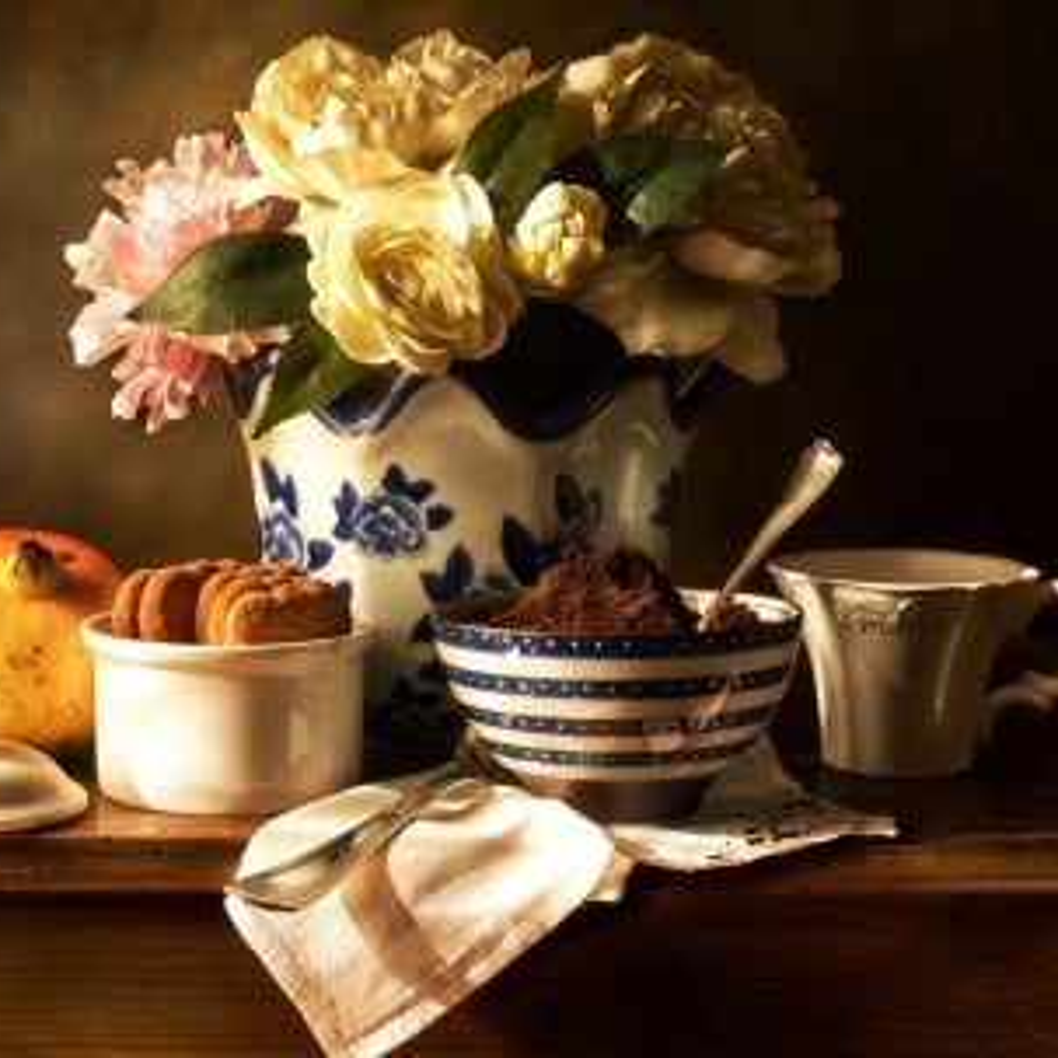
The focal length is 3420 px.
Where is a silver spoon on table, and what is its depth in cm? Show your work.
Location: (361, 836)
Opposite edges: (249, 902), (487, 755)
Span in pixels = √((487 − 249)² + (902 − 755)²) = 280 px
Actual span ≈ 9.4 cm
Distance = focal length × actual span ÷ span in pixels = 3420 × 9.4 ÷ 280 = 114.8 cm
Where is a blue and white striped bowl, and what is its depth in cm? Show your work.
Location: (619, 703)
Opposite edges: (459, 703), (780, 700)
Span in pixels = √((780 − 459)² + (703 − 700)²) = 321 px
Actual span ≈ 11.1 cm
Distance = focal length × actual span ÷ span in pixels = 3420 × 11.1 ÷ 321 = 118.3 cm
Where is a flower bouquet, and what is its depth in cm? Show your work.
Location: (452, 221)
Opposite edges: (75, 270), (808, 179)
Span in pixels = √((808 − 75)² + (270 − 179)²) = 739 px
Actual span ≈ 27.5 cm
Distance = focal length × actual span ÷ span in pixels = 3420 × 27.5 ÷ 739 = 127.3 cm
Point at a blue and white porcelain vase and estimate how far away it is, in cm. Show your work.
Location: (469, 497)
Opposite edges: (267, 560), (714, 371)
Span in pixels = √((714 − 267)² + (560 − 371)²) = 485 px
Actual span ≈ 18.3 cm
Distance = focal length × actual span ÷ span in pixels = 3420 × 18.3 ÷ 485 = 129.0 cm
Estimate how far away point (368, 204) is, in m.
1.230
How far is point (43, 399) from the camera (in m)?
1.560
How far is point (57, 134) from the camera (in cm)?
154.4
